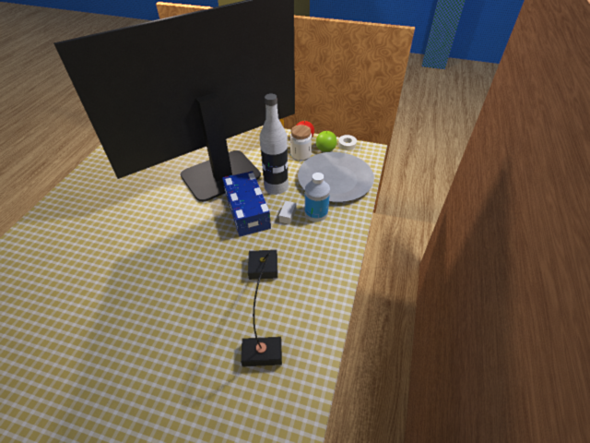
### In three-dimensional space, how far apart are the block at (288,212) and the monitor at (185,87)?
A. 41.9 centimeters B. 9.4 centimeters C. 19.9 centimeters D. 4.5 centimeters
A

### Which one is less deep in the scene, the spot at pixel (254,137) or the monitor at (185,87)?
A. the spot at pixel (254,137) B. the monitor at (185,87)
B

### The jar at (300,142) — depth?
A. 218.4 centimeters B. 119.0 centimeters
B

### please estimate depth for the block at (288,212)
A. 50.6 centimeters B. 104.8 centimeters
B

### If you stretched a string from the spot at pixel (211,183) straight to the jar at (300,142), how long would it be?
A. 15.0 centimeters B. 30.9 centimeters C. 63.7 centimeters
B

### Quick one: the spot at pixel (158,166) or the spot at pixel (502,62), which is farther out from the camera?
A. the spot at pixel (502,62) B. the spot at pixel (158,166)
B

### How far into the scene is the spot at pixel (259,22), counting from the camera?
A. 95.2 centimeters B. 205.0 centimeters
A

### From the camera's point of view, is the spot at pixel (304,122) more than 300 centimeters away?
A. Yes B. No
B

